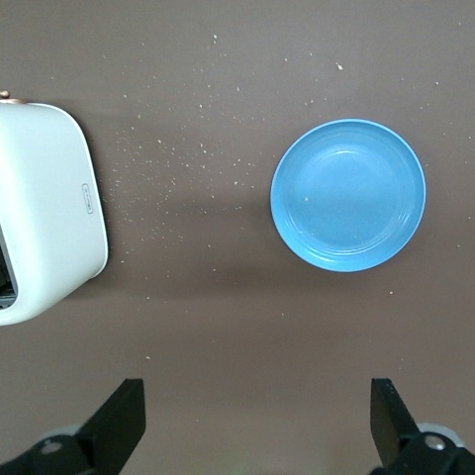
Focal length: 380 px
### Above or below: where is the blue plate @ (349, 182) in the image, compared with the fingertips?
Above

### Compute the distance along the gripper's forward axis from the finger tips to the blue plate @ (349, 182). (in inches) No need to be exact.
Approximately 14 inches

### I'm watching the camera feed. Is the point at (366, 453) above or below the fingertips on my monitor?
Below

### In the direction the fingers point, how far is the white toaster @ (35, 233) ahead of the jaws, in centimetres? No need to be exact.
Approximately 22 centimetres

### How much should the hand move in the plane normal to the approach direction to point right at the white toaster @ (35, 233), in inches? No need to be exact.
Left 9 inches, then up 2 inches

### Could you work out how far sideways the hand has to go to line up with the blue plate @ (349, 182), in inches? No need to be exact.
Right 4 inches

